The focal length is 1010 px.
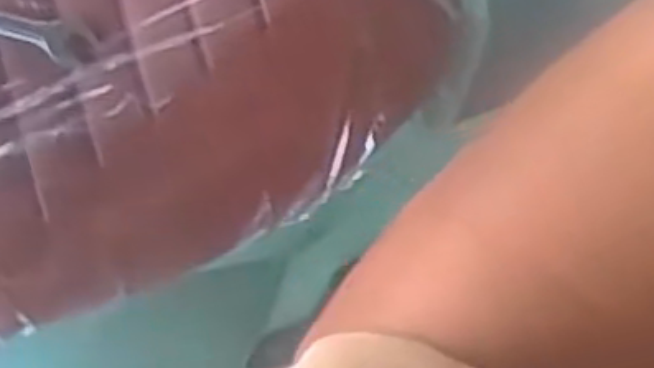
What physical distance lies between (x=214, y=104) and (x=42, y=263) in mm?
124

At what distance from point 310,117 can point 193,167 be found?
2.84 inches

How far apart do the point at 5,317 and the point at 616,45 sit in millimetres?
392

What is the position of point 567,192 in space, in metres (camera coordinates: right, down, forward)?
(0.051, 0.002, 0.219)

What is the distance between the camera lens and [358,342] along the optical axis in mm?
216

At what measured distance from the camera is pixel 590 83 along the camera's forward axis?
0.735 feet

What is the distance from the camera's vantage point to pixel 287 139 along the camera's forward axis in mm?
570

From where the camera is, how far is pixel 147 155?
533 mm

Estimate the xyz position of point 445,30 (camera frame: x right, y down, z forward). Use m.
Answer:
(0.067, -0.087, 0.586)

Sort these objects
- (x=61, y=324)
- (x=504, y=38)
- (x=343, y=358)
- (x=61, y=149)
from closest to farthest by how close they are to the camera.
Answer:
(x=343, y=358) → (x=61, y=149) → (x=61, y=324) → (x=504, y=38)

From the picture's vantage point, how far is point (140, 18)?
1.715ft

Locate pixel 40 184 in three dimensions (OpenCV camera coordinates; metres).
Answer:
(-0.149, 0.000, 0.515)

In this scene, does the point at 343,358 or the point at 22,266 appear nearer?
the point at 343,358

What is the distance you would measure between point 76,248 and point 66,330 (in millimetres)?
72

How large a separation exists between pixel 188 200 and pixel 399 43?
147mm

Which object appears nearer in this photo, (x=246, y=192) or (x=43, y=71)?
(x=43, y=71)

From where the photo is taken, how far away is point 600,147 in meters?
0.22

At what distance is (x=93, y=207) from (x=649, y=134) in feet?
1.20

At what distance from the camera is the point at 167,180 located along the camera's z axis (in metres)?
0.54

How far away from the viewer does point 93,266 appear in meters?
0.54

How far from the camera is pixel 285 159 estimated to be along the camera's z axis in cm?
57.5

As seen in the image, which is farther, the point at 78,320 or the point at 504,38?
the point at 504,38

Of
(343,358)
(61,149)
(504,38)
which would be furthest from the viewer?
(504,38)
